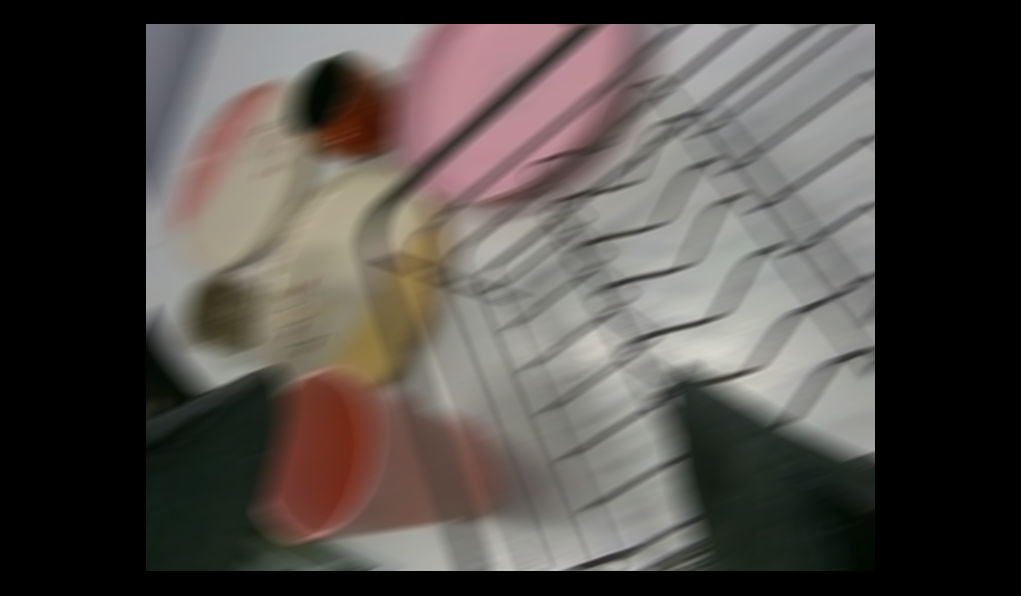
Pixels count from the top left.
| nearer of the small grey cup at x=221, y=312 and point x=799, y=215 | point x=799, y=215 |
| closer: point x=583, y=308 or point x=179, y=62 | point x=583, y=308 |
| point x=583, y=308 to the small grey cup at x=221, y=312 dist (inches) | 15.1 |
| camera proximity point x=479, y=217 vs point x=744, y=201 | point x=744, y=201 |
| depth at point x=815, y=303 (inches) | 13.6 |
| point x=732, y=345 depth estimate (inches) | 14.4 |
